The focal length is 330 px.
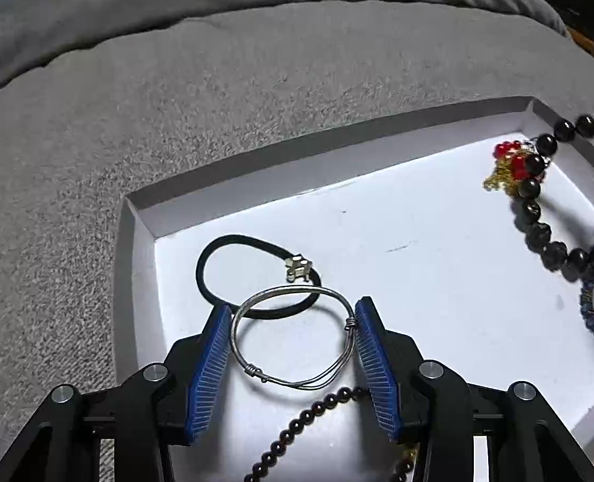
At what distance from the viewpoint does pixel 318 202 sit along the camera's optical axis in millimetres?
180

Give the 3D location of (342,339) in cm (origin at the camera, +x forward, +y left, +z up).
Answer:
(13.5, -1.9, -4.2)

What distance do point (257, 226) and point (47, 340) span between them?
5.30 inches

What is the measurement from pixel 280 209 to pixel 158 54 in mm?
315

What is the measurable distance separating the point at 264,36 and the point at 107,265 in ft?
1.078

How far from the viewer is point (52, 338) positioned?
5.21 inches

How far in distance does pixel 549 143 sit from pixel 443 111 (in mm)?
71

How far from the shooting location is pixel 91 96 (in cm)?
28.6

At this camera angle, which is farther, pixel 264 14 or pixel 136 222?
pixel 264 14

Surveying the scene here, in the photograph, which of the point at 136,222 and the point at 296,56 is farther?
the point at 296,56

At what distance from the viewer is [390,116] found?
17.1 cm

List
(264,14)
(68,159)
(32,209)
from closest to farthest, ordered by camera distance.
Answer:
(32,209) → (68,159) → (264,14)

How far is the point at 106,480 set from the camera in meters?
0.095

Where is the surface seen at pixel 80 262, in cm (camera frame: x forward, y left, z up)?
(16.1, 12.6, -1.4)

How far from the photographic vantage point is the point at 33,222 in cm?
18.0

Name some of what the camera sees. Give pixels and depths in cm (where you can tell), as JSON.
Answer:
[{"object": "black hair tie", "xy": [258, 276]}, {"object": "silver wire bangle", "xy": [295, 337]}, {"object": "white tray", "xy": [135, 250], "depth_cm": 14.3}]

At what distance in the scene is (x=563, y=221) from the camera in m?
0.160

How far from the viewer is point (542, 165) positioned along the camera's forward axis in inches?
6.44
